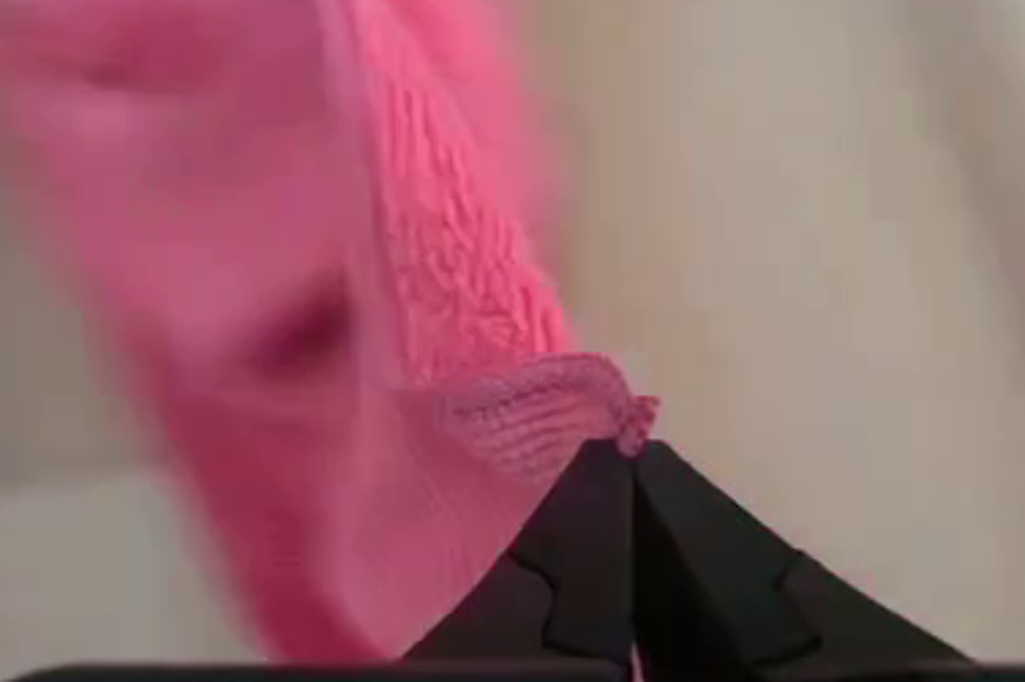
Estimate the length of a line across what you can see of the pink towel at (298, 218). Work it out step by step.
Real size ≈ 11.1 cm
Opposite edges: (84, 293), (530, 139)
Size in the image = √((530 - 84)² + (293 - 139)²) = 472 px
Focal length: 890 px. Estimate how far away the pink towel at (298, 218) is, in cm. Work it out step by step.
Depth = focal length × real size / size in the image = 890 × 11.1 / 472 = 20.9 cm
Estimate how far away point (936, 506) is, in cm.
20.6
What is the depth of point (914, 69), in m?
0.24
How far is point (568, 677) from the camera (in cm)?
3.5
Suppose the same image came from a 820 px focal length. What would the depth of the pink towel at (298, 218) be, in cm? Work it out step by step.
Depth = focal length × real size / size in the image = 820 × 11.1 / 472 = 19.3 cm
